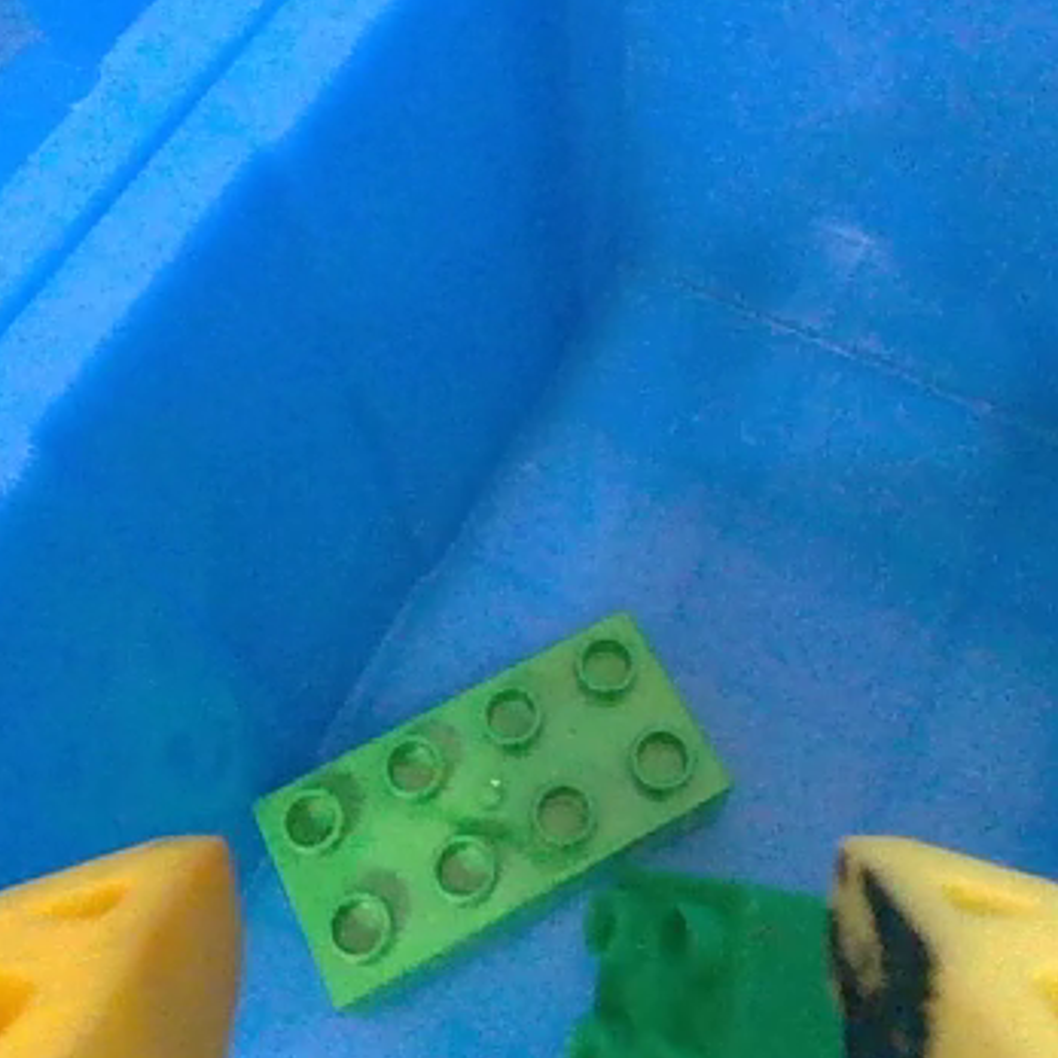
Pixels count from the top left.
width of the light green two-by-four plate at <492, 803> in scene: 3 centimetres
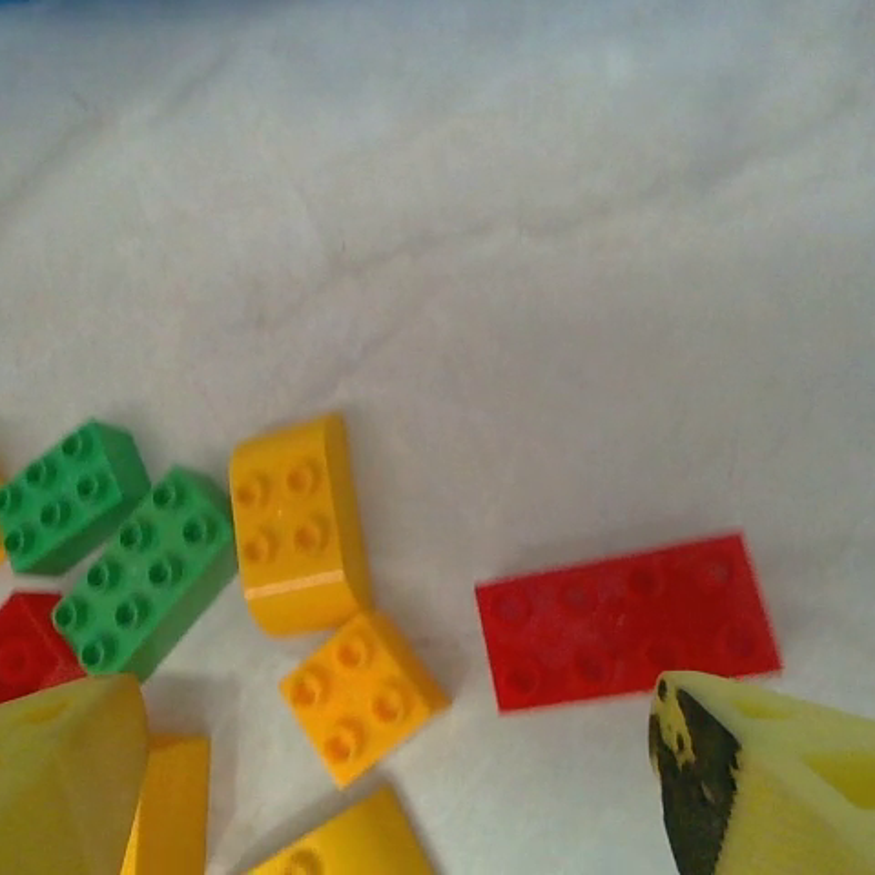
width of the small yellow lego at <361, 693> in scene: 3 centimetres
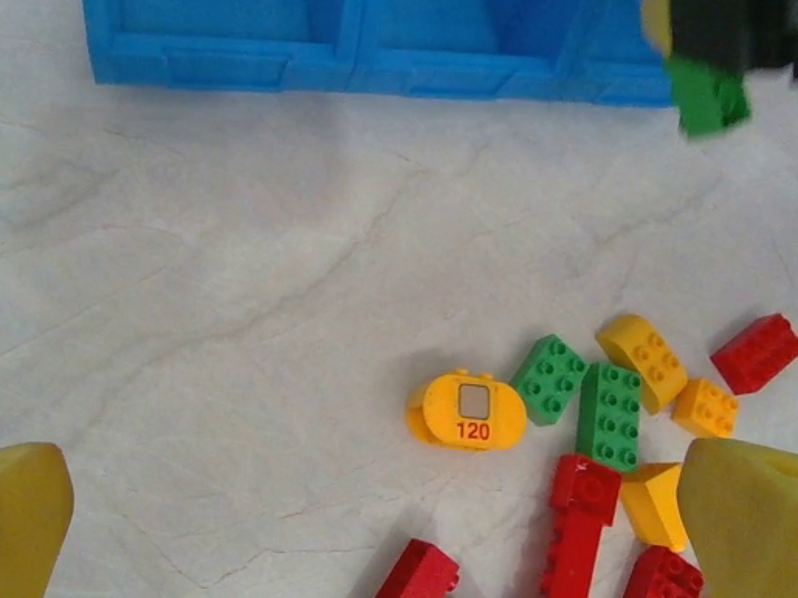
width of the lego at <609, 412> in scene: 4 centimetres
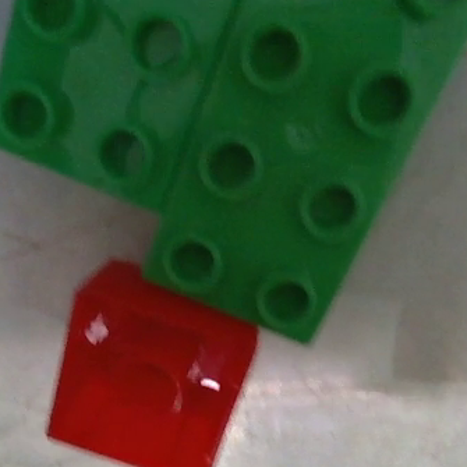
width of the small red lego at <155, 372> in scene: 3 centimetres
